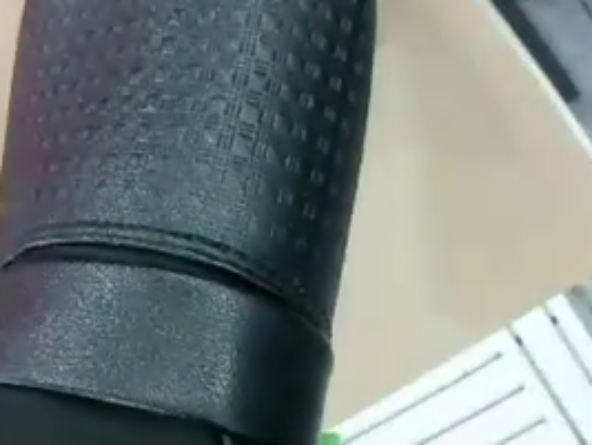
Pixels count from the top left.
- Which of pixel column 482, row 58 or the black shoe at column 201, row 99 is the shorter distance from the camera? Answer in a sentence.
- In this photo, of pixel column 482, row 58 and the black shoe at column 201, row 99, the one closer to the camera is the black shoe at column 201, row 99.
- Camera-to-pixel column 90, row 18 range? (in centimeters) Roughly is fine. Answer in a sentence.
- From the lens, pixel column 90, row 18 is about 13 cm away.
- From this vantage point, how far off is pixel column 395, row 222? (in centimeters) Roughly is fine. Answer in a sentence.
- From the lens, pixel column 395, row 222 is about 42 cm away.
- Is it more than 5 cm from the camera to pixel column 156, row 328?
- Yes
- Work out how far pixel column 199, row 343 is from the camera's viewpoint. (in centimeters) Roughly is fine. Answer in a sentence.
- Looking through the camera, pixel column 199, row 343 is about 11 cm away.
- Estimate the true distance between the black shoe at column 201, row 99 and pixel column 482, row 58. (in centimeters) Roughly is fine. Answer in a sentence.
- distance from the black shoe at column 201, row 99 to pixel column 482, row 58 is roughly 30 cm
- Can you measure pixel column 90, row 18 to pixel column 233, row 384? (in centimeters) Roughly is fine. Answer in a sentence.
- The actual distance between pixel column 90, row 18 and pixel column 233, row 384 is close to 7 cm.
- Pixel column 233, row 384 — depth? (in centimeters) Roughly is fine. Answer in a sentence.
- The image puts pixel column 233, row 384 at a depth of 11 cm.
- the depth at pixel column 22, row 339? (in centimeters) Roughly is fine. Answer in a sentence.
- The camera depth at pixel column 22, row 339 is 11 cm.
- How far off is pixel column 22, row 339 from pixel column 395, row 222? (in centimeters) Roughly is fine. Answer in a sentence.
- As the crow flies, pixel column 395, row 222 to pixel column 22, row 339 is 32 cm.
